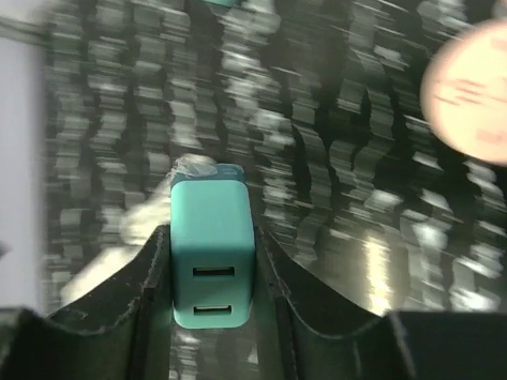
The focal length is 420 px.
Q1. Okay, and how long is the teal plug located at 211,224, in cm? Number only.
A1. 5.4

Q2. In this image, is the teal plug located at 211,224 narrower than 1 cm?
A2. No

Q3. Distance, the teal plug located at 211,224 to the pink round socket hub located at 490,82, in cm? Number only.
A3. 27.1

